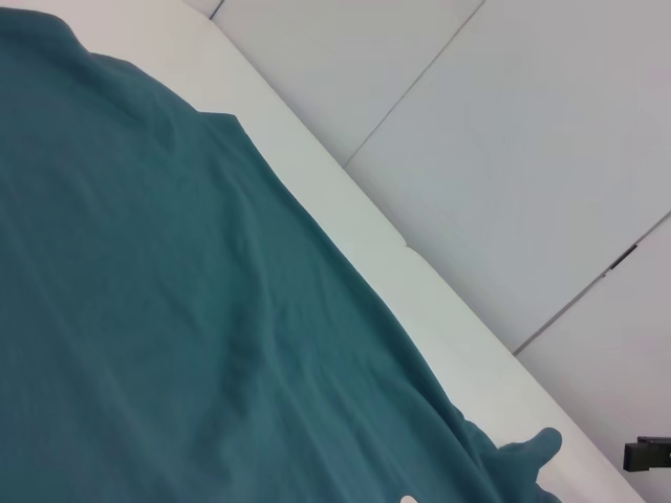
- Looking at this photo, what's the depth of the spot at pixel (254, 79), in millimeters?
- About 1033 mm.
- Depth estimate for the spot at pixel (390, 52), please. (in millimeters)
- About 993 mm.
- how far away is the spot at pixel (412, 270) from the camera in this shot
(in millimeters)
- About 813 mm.
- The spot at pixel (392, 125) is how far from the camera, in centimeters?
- About 98.4 cm.
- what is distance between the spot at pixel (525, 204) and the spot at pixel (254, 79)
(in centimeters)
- About 47.2 cm.
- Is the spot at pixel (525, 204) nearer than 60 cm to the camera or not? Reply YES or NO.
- NO.
